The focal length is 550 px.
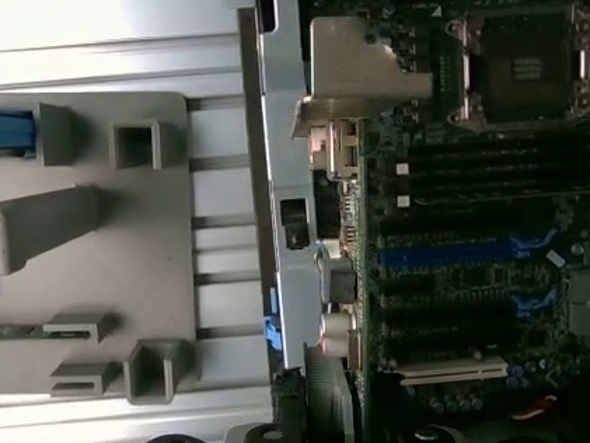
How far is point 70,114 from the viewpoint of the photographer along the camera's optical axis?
1.199 ft

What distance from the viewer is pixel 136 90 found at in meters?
0.37

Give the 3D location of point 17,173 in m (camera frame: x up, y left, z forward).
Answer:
(0.032, 0.185, 0.372)

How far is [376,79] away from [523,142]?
27.6 cm

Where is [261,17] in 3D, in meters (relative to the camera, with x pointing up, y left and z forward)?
(0.080, 0.013, 0.217)

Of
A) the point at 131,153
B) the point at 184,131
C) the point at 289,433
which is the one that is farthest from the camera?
the point at 184,131

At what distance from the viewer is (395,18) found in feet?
1.13

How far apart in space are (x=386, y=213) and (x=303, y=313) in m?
0.16

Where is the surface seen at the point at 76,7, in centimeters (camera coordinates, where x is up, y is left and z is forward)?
(13.8, 14.1, 36.1)

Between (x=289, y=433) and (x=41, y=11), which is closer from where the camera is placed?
(x=289, y=433)

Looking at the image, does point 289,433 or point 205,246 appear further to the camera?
point 205,246

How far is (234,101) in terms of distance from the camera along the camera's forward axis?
1.216 feet

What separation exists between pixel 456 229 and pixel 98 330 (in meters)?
0.24

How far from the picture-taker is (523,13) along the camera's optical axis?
1.131 feet

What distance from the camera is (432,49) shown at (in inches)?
13.68

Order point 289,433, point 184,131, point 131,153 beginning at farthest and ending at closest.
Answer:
point 184,131 > point 131,153 > point 289,433

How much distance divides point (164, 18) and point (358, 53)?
11.15 inches

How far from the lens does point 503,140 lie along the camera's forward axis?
0.35 meters

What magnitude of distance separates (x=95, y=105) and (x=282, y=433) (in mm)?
310

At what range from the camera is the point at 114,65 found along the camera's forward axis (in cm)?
36.7

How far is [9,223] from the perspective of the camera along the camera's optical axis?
0.24 meters

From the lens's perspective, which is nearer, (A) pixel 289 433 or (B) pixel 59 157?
(A) pixel 289 433

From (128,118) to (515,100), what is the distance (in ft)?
0.82
